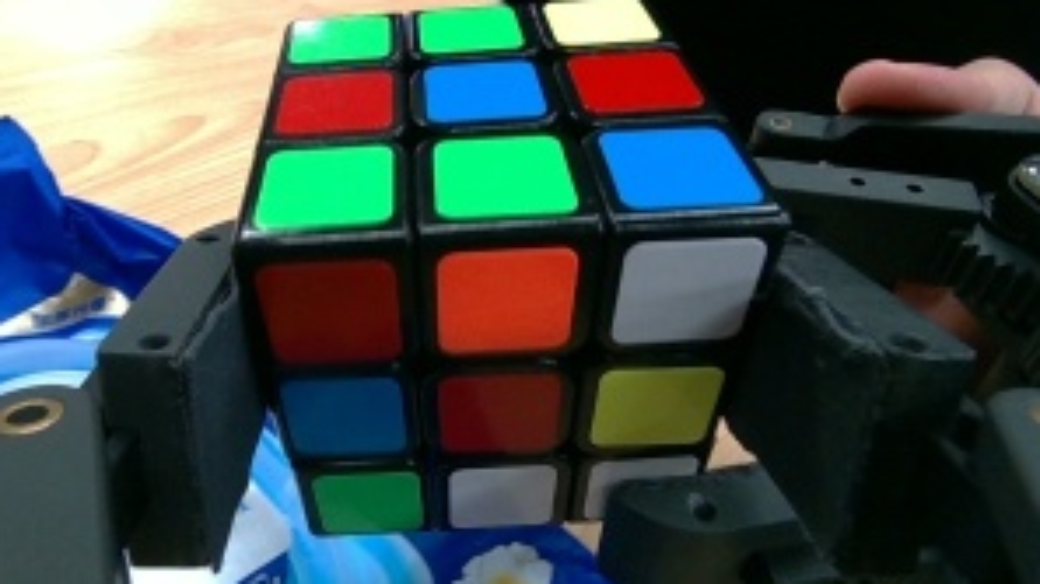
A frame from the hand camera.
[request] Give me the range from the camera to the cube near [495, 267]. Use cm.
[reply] It's about 8 cm away.
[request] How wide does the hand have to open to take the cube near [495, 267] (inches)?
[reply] 2 in, roughly.
